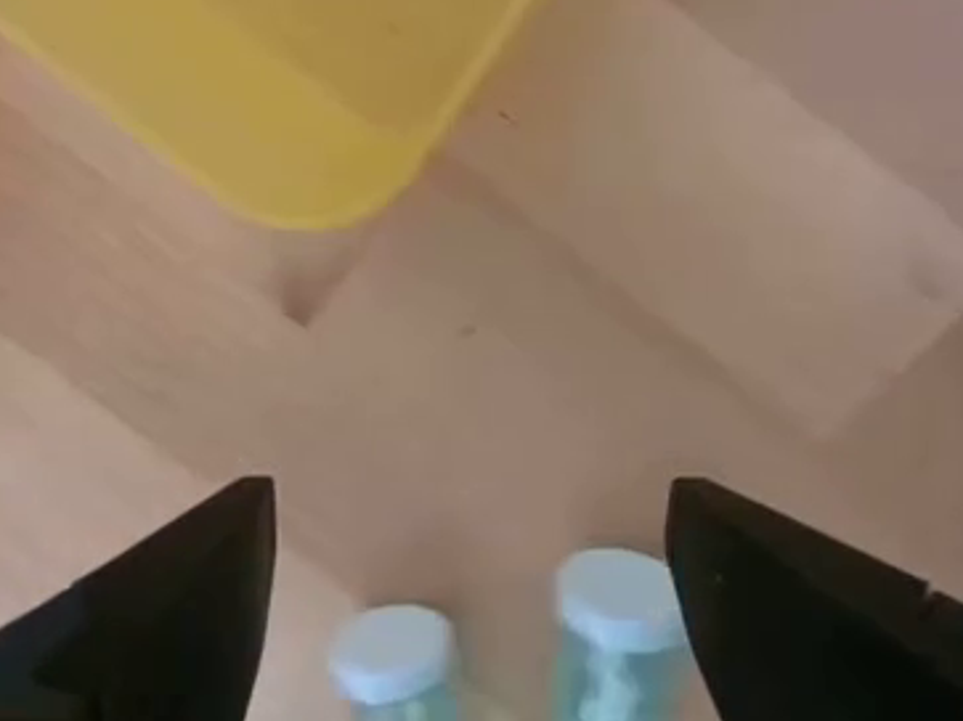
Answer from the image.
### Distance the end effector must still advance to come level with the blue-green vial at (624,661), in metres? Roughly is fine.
0.05 meters.

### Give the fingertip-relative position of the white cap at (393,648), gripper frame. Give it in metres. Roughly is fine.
Left: 0.01 meters, down: 0.07 meters and forward: 0.06 meters.

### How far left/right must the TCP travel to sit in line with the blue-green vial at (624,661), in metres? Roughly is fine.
Right: 0.04 meters.

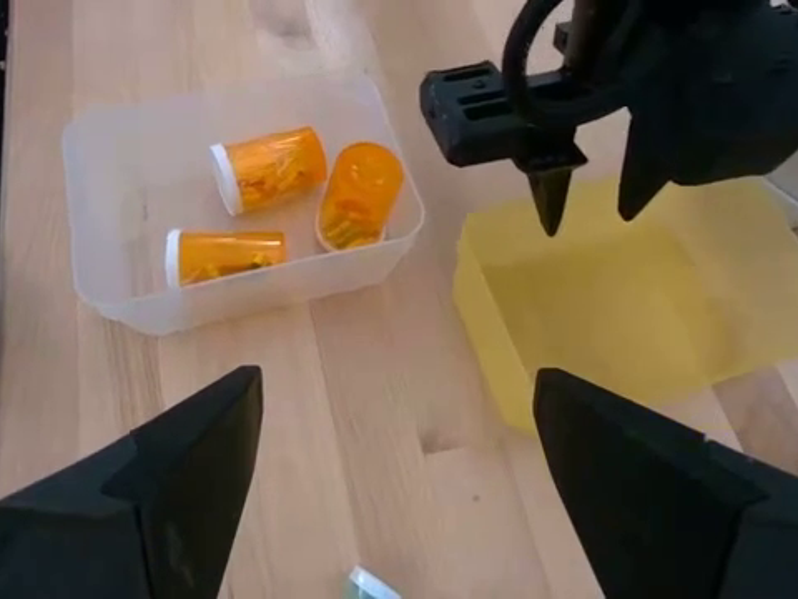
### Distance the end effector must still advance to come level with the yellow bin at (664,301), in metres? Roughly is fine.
0.24 meters.

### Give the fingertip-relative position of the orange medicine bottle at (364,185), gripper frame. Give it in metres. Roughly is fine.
Left: 0.00 meters, up: 0.01 meters and forward: 0.21 meters.

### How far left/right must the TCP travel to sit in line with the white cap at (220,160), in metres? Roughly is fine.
Left: 0.09 meters.

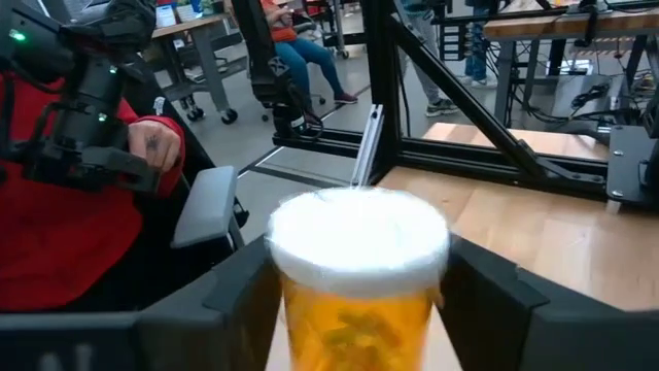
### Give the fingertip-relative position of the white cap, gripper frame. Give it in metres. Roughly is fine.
Left: 0.00 meters, up: 0.01 meters and back: 0.02 meters.

